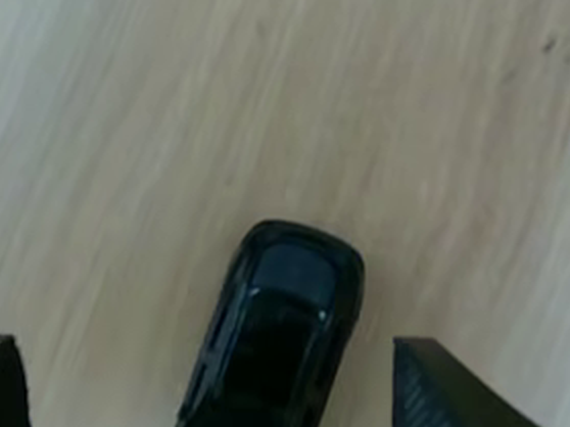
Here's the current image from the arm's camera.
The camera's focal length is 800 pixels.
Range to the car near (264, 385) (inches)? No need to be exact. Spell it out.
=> six inches
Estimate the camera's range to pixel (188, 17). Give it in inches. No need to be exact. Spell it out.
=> seven inches
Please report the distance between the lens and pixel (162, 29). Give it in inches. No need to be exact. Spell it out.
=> seven inches
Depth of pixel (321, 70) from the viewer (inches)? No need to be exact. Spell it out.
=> seven inches
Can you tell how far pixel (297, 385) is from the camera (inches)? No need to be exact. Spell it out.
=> six inches
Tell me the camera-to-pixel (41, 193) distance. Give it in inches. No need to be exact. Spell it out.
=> seven inches
